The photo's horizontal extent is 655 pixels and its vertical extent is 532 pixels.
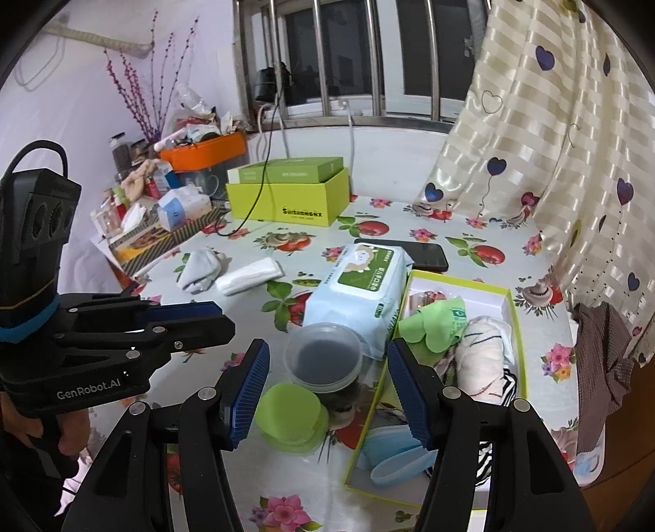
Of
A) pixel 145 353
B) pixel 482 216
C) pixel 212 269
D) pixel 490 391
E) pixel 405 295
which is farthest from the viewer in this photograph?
pixel 482 216

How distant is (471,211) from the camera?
1.563 ft

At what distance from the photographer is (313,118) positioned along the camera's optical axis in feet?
1.782

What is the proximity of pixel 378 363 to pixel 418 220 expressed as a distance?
1.184 feet

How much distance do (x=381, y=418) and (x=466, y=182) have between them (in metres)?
0.463

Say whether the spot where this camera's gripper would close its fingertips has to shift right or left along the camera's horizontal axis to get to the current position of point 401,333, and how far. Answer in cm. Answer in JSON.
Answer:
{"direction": "right", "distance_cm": 7.0}

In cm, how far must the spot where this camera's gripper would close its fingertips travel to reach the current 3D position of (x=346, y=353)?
7.8

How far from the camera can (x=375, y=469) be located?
0.142 meters

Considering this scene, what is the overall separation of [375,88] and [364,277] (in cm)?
45.8

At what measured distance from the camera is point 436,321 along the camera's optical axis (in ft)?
0.760

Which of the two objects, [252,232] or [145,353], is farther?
[252,232]

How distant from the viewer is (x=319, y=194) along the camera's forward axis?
456 millimetres

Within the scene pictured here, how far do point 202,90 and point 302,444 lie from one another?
963 millimetres

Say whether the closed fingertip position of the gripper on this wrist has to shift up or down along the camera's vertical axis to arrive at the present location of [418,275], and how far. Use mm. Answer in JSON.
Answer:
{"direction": "up", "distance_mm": 40}

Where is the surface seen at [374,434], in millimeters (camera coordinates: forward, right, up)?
(167, 37, -122)

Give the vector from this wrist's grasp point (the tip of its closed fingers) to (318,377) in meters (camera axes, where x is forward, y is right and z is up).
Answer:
(0.057, -0.008, -0.041)

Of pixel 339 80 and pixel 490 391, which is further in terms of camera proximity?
pixel 339 80

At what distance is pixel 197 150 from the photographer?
20.93 inches

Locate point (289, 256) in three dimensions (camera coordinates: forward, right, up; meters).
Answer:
(0.418, -0.063, 0.036)

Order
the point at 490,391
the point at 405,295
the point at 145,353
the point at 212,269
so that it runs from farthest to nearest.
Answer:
the point at 212,269 → the point at 405,295 → the point at 490,391 → the point at 145,353

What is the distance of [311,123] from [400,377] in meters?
0.634

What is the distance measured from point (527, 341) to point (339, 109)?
614mm

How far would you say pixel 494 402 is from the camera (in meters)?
0.149

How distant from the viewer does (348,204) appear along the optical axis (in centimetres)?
57.7

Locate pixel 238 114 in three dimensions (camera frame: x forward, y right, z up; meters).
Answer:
(0.605, -0.264, 0.488)

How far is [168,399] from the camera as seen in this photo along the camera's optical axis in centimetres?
21.7

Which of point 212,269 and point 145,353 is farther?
point 212,269
